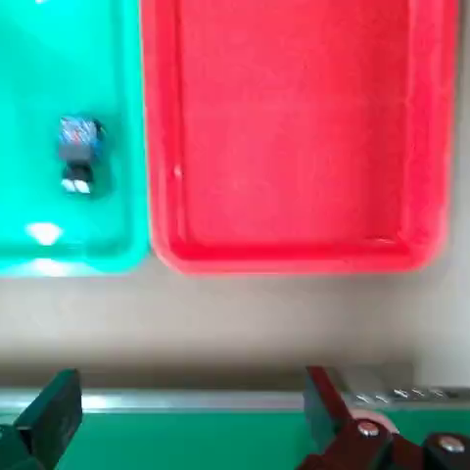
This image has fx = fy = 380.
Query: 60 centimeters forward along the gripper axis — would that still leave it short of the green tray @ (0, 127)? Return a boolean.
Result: false
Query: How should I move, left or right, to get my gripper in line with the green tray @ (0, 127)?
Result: left
